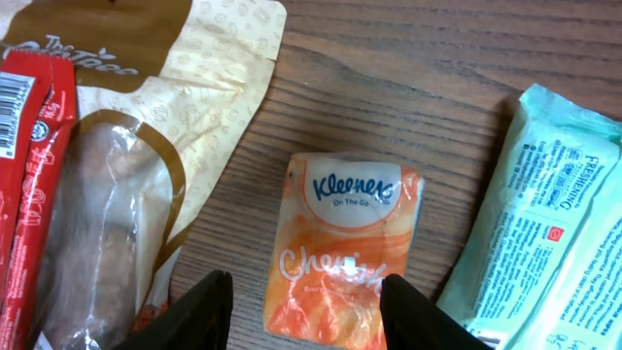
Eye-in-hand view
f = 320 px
If the image were rotated 180 degrees, which side would the barcode located at (16,84) be on, left or right?
Right
Would the beige snack bag located at (173,58) be cut away before the middle if you cropped the photo bit by bit from its right side?
No
For someone facing the lens head-on, which arm, left or right, could reach the barcode located at (16,84) without crossing their body?
Right
Pushing it toward the image centre, which direction does the beige snack bag located at (173,58) go: right or left?
Right
